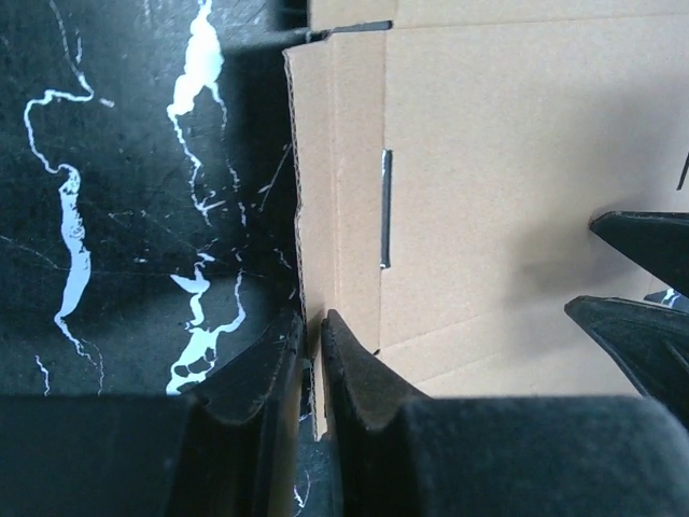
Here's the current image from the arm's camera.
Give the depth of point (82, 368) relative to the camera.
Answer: 15.1 cm.
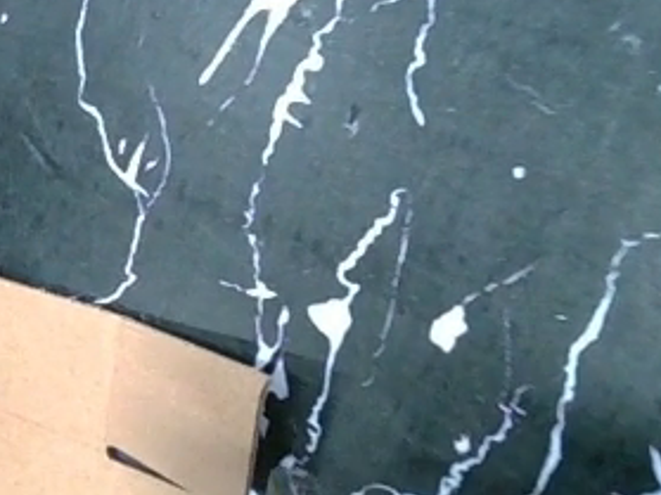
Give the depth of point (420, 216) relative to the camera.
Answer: 17.0 cm.
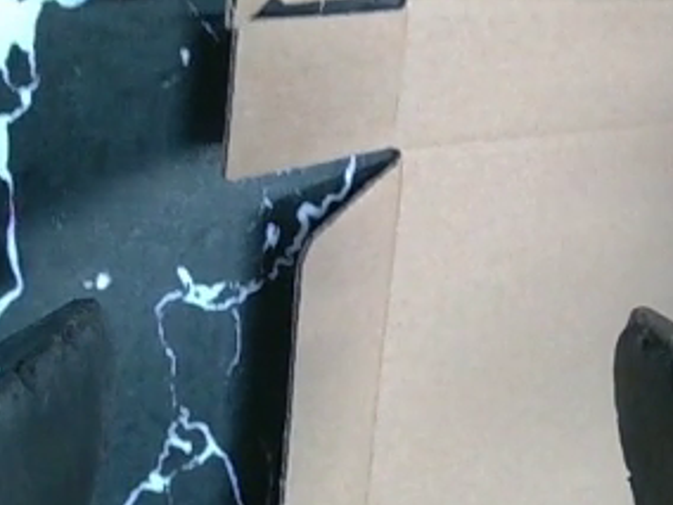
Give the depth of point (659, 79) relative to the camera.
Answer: 22.7 cm.
